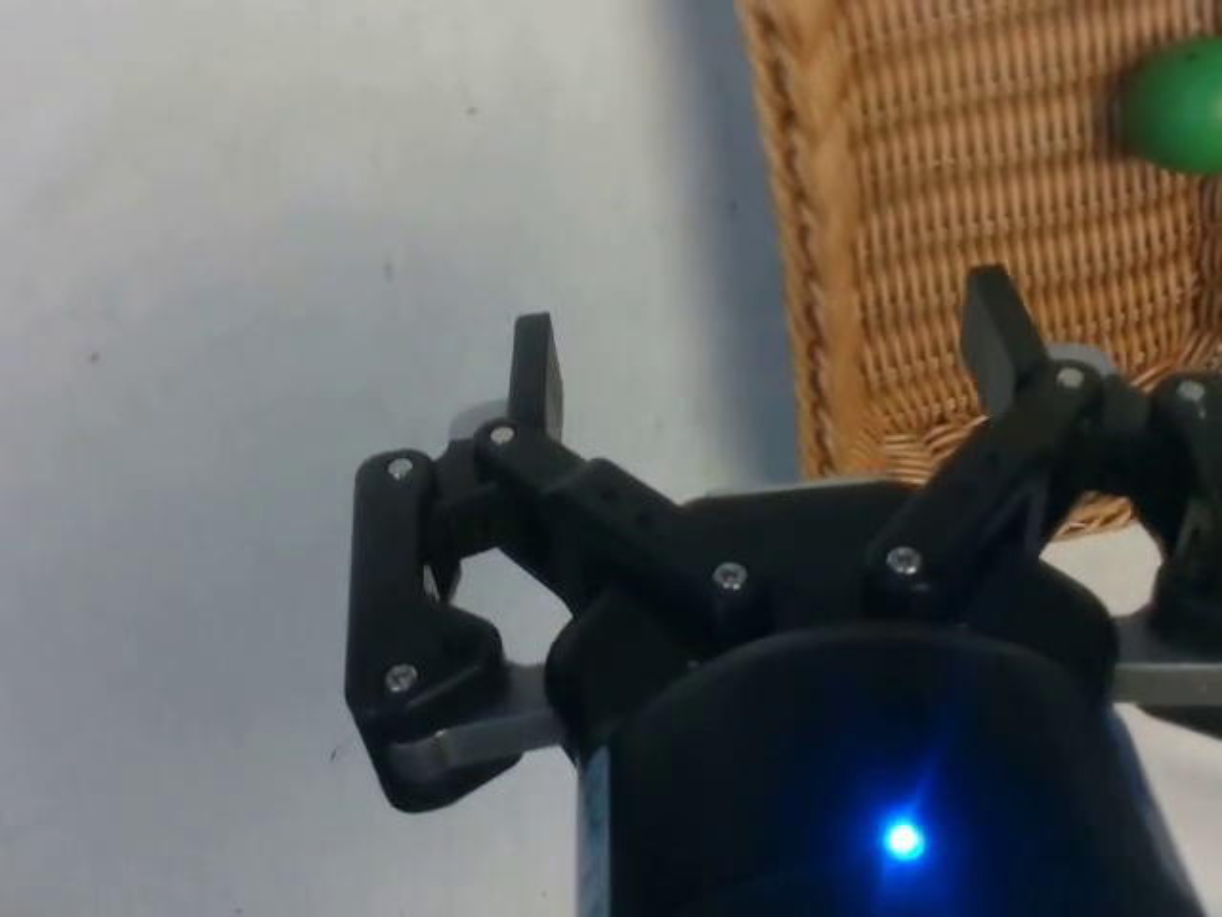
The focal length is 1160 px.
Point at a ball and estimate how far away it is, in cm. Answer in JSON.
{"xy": [1175, 106], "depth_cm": 35.5}
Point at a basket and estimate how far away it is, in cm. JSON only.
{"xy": [898, 230], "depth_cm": 41.4}
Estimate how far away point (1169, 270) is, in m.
0.430
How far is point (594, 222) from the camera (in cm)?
41.6
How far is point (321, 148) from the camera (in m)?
0.394
